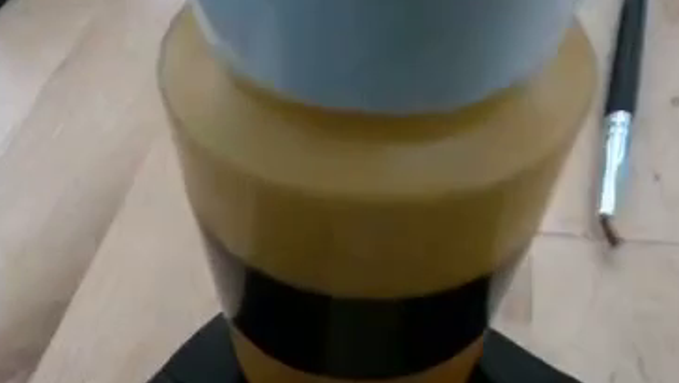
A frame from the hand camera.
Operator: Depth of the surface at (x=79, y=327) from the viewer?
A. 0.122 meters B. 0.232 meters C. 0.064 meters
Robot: A
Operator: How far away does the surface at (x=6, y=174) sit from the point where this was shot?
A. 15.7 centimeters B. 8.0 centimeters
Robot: A
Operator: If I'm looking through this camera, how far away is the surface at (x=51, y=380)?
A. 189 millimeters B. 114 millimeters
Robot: B
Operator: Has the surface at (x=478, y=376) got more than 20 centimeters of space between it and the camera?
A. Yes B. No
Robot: B
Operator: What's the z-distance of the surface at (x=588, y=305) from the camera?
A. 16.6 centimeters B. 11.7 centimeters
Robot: B
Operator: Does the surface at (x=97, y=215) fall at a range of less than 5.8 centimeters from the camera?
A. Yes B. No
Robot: B
